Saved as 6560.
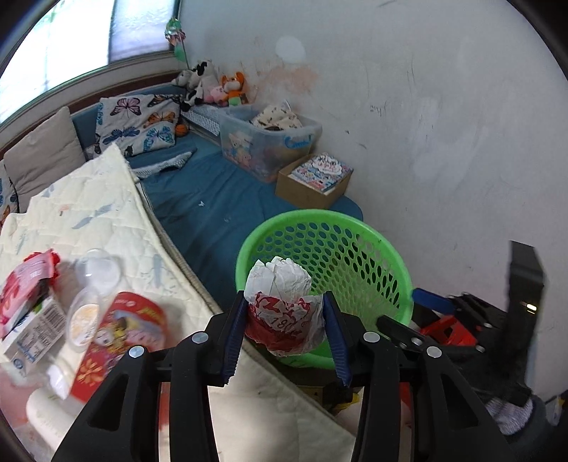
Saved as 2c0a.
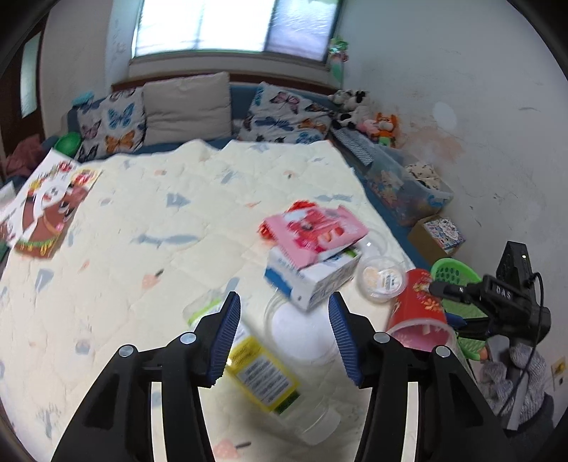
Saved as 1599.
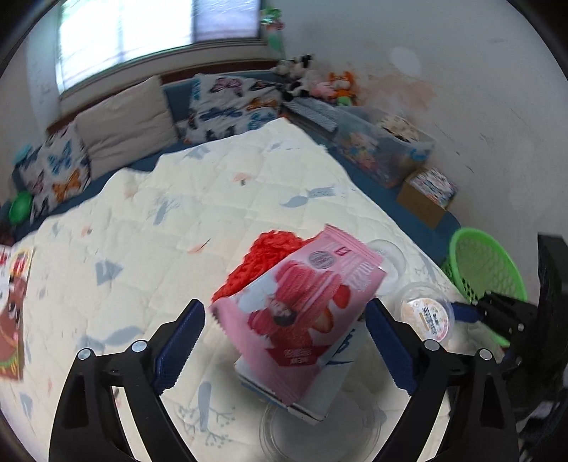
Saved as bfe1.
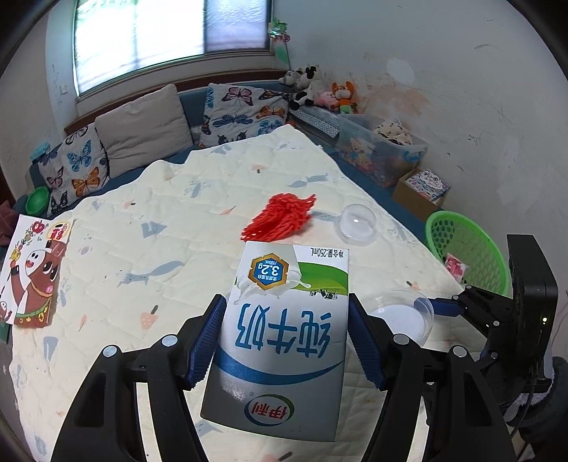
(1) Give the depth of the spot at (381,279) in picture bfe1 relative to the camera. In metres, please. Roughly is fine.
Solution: Roughly 0.27 m.
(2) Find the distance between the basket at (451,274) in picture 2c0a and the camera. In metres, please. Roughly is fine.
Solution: 0.44 m or so.
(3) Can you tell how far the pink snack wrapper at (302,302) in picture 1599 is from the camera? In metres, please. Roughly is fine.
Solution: The depth is 0.12 m.
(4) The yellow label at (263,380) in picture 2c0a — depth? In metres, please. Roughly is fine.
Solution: The yellow label at (263,380) in picture 2c0a sits about 0.14 m away.
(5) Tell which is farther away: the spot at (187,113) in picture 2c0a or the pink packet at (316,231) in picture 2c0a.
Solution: Looks like the spot at (187,113) in picture 2c0a.
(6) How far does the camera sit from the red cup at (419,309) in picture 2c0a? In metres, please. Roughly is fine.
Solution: Maybe 0.19 m.
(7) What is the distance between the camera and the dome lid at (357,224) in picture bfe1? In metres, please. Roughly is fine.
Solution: About 0.33 m.
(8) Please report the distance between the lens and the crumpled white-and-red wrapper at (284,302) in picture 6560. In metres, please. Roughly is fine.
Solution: The depth is 0.10 m.
